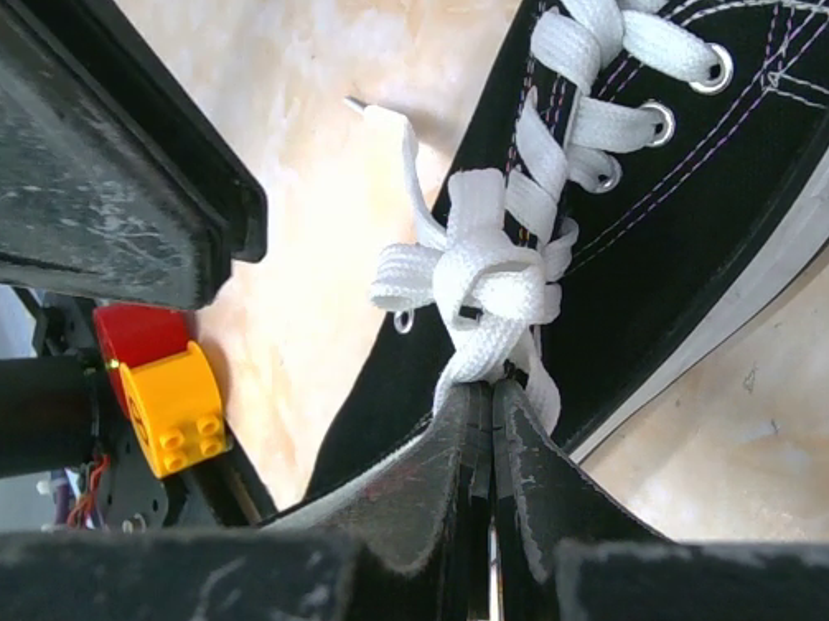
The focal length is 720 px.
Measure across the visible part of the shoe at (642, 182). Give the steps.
True size: about 8.7 cm
Edges: (504, 39), (762, 305)
Apparent size = sqrt((762 - 504)^2 + (305 - 39)^2) = 371 px
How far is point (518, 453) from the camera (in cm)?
10.1
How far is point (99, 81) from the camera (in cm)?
10.0
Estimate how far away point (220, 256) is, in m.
0.104
